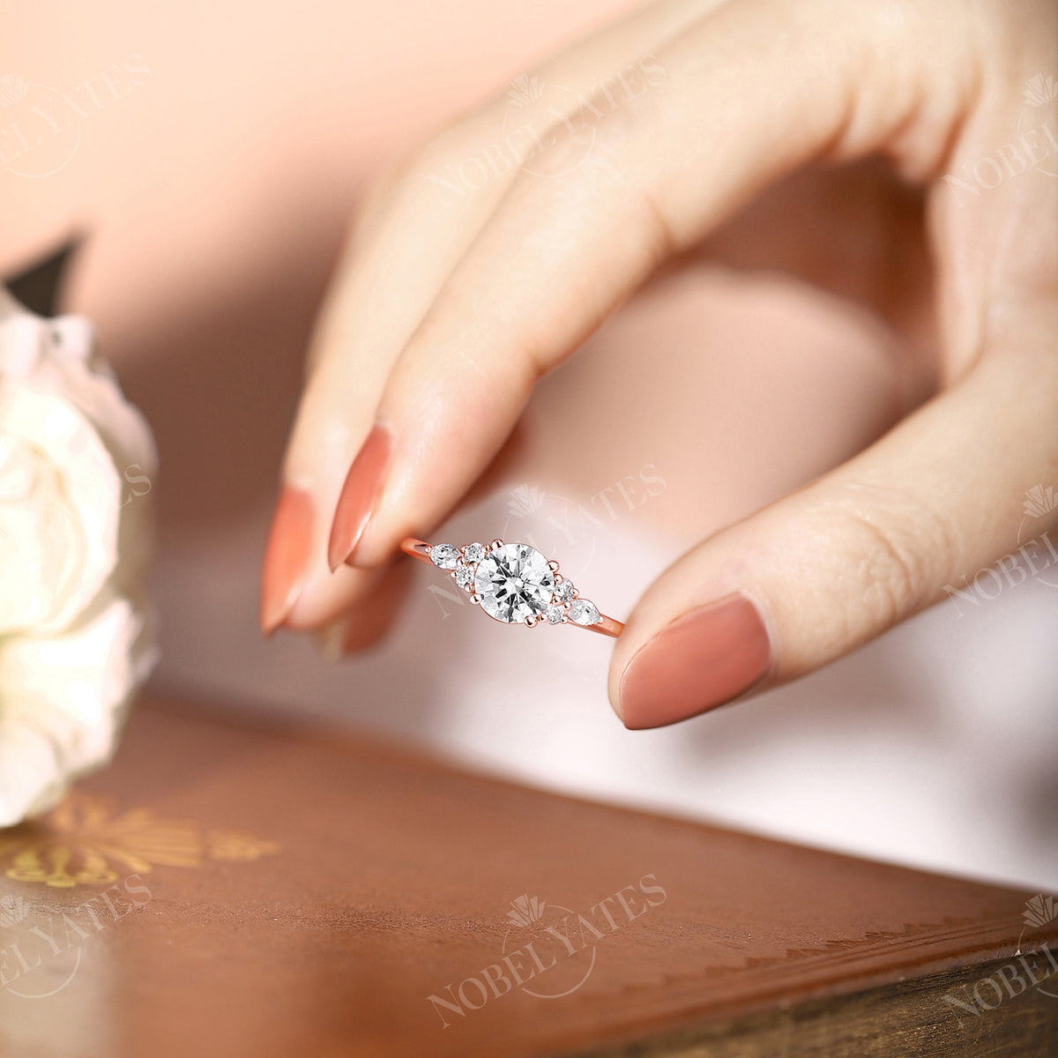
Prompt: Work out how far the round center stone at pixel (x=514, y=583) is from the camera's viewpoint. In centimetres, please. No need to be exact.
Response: 13 centimetres

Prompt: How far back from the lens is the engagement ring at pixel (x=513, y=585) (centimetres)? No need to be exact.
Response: 13 centimetres

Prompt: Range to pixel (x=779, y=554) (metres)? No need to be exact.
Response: 0.12 metres

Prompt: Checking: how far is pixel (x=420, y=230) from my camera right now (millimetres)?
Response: 156 millimetres

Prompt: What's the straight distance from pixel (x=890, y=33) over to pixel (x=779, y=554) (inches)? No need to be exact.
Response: 2 inches

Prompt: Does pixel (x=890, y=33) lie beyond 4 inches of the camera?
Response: Yes

